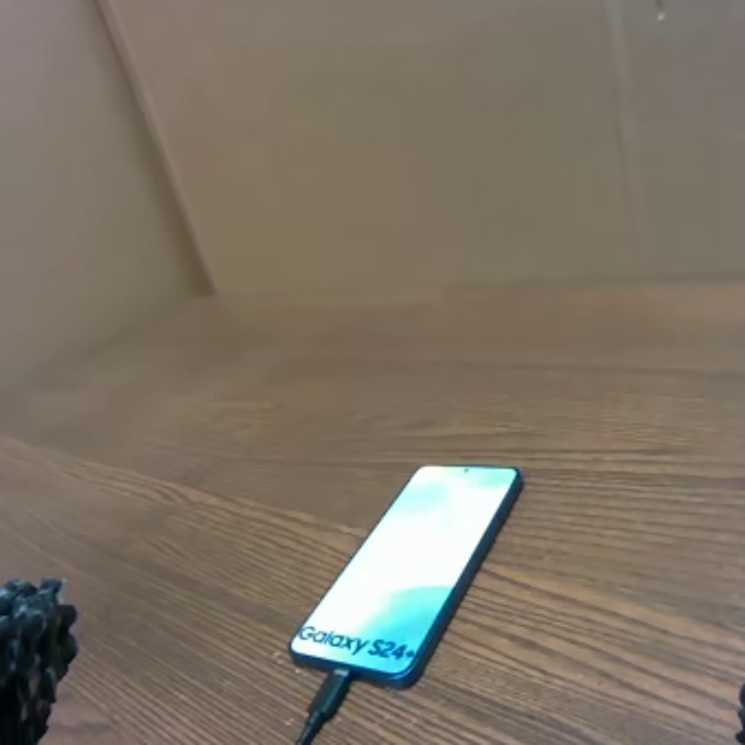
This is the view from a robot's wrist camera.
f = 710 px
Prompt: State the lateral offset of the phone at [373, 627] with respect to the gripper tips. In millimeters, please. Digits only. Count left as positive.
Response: 24

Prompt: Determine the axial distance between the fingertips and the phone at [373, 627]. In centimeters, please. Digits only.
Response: 19.5

